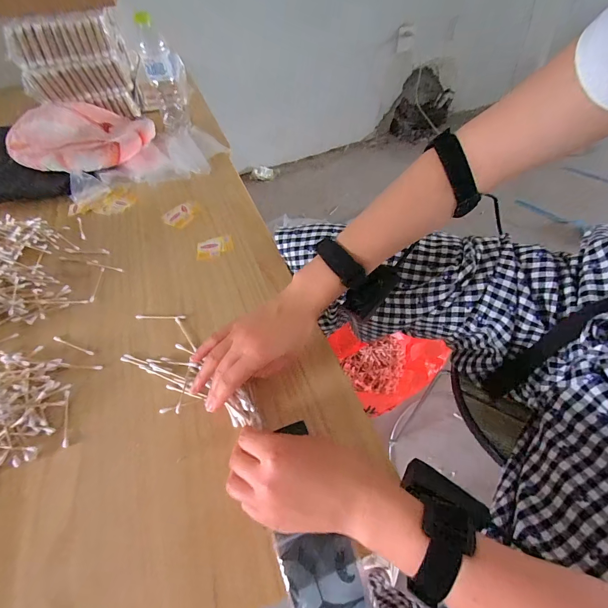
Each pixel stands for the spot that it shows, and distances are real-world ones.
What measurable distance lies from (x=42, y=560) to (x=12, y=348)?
0.276 m

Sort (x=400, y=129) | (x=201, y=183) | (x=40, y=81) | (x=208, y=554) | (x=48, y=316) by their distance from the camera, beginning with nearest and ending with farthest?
(x=208, y=554)
(x=48, y=316)
(x=201, y=183)
(x=40, y=81)
(x=400, y=129)

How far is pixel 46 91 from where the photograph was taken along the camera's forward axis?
2.607 ft

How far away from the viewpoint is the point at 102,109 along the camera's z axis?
834 millimetres

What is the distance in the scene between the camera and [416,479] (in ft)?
0.967

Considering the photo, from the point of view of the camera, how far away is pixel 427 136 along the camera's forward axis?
201.4 cm

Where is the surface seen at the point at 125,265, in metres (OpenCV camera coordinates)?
(-0.291, -0.062, 0.538)

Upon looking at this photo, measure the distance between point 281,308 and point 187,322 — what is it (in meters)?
0.172

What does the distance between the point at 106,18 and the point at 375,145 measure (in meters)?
1.568

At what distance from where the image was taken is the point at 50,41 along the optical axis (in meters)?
0.736

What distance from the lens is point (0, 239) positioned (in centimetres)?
55.7

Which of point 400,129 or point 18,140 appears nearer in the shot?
point 18,140

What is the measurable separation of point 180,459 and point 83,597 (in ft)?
0.398

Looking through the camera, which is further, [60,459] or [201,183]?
[201,183]

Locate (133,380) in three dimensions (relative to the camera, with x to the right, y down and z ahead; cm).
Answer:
(-20.9, 9.3, 40.3)

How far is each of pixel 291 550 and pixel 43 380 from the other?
35.1cm

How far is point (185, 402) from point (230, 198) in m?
0.405

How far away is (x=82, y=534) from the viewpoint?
304mm

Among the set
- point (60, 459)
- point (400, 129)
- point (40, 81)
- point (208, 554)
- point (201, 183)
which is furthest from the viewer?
point (400, 129)

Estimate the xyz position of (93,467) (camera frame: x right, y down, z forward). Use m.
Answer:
(-0.220, 0.171, 0.343)

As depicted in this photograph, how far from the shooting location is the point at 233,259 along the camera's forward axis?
0.535 metres

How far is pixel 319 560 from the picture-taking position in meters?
0.282

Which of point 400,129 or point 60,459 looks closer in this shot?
point 60,459
